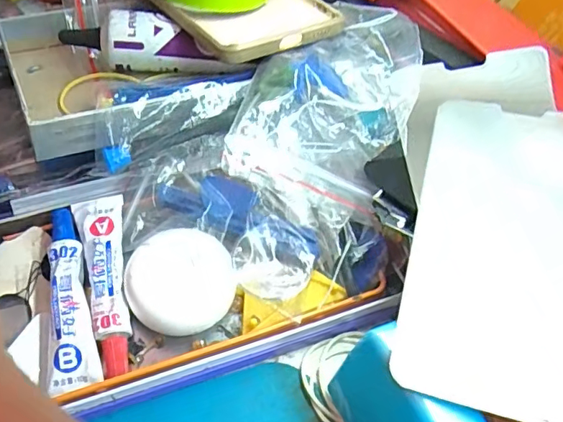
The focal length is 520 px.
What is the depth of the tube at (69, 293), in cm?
22.3
